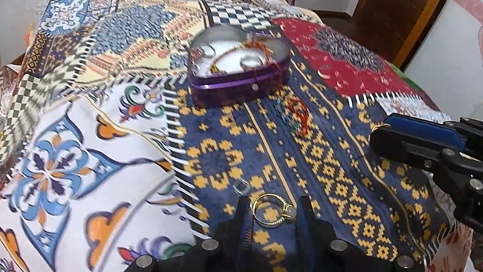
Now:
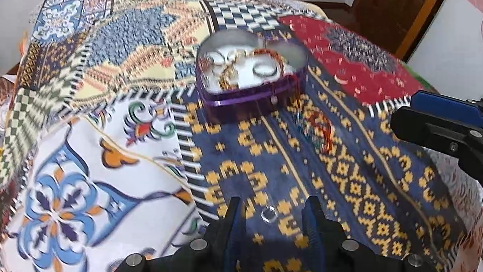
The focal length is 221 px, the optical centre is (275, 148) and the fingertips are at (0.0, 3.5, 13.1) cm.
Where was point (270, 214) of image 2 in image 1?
[242, 186]
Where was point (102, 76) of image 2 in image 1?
[103, 63]
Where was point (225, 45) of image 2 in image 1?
[216, 39]
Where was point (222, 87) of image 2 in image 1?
[209, 73]
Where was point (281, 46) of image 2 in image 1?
[268, 40]
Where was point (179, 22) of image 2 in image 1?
[177, 19]
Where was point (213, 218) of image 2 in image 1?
[189, 186]
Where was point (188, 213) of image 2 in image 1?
[166, 178]
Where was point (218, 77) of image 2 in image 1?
[207, 65]
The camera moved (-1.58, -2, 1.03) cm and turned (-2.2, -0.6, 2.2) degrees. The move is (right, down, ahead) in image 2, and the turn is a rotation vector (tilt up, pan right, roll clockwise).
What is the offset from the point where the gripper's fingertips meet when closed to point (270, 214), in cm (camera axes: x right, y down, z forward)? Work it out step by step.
In image 1: (242, 186)
Lens distortion: small
Without the rotation = (242, 186) rotated by (2.2, 0.6, -2.2) degrees = (246, 178)
Shift in y = 178 - 214 = -36 px
Pixels from centre = 178 - 148 = 30 px
Depth = (focal length × move down - pixels from centre × move ahead) / shift = (221 × (-2) - 30 × 1.03) / (-36) = (-442 - 30.9) / (-36) = -472.9 / (-36) = 13.1 cm
Right of the camera = (x - centre x) × depth / focal length = (270 - 275) × 13.1 / 221 = -0.3 cm
Down from the camera = (y - centre y) × depth / focal length = (214 - 148) × 13.1 / 221 = 3.9 cm
From the fingertips = (right, down, depth) - fingertips = (-0.3, 3.9, 13.1) - (0.0, 3.5, 13.1) = (-0.3, 0.4, 0.0) cm
If I closed now, would that point be between the fingertips? yes
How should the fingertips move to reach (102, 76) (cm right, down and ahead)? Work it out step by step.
In image 1: (103, 63)
Lens distortion: too large to triangulate
Depth by eye ≈ 16.5 cm
Right of the camera ≈ -17.8 cm
Down from the camera ≈ -7.3 cm
From the fingertips = (right, down, depth) - fingertips = (-17.8, -7.3, 16.5) - (0.0, 3.5, 13.1) = (-17.8, -10.8, 3.4) cm
If I closed now, would that point be between the fingertips? no
